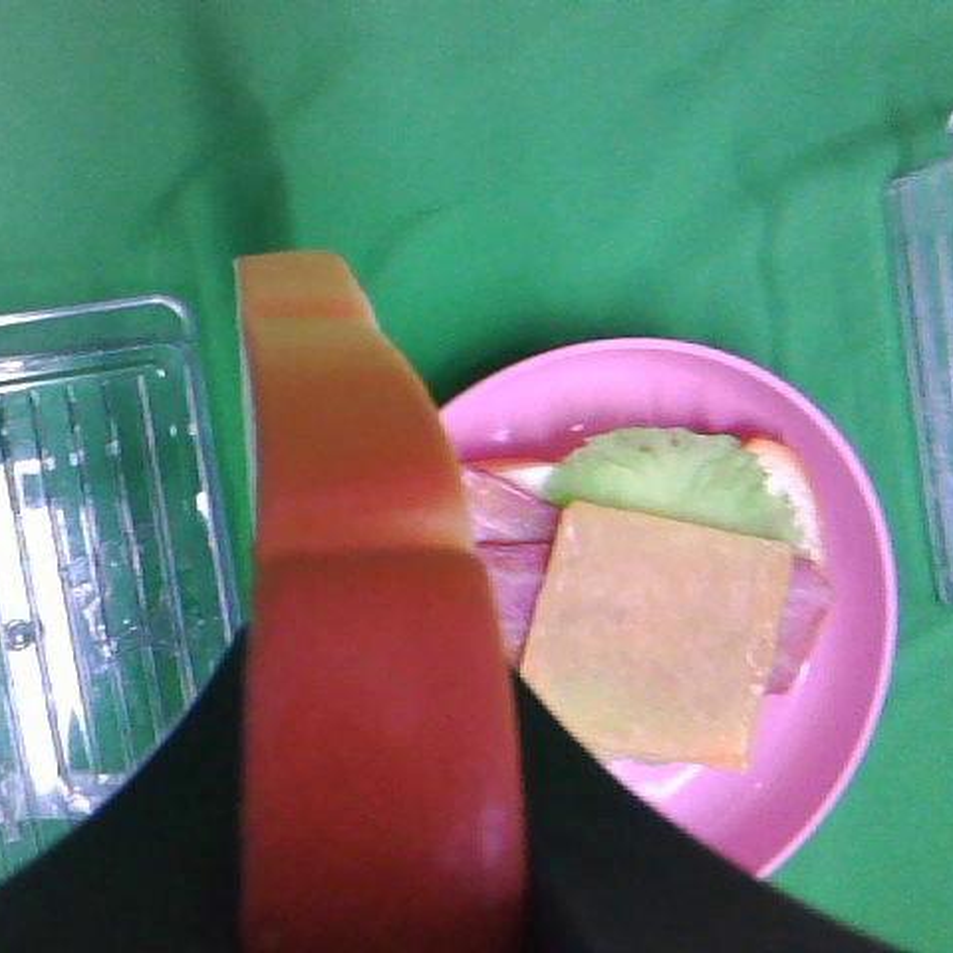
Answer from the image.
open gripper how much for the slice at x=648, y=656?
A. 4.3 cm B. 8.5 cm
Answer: B
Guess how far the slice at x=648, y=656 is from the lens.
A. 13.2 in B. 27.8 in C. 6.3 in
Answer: A
